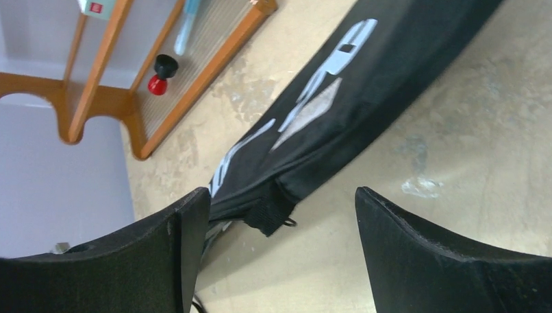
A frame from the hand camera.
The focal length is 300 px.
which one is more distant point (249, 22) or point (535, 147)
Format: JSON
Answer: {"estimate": "point (249, 22)"}
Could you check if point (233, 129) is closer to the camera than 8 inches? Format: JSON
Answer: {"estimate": false}
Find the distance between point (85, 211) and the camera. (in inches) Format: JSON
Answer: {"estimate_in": 30.7}
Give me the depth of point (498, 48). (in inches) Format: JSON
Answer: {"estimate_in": 8.7}
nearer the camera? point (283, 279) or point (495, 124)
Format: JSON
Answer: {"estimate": "point (495, 124)"}
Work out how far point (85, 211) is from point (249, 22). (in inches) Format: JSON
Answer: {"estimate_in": 26.6}
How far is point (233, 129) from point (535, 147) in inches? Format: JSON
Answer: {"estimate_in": 14.5}
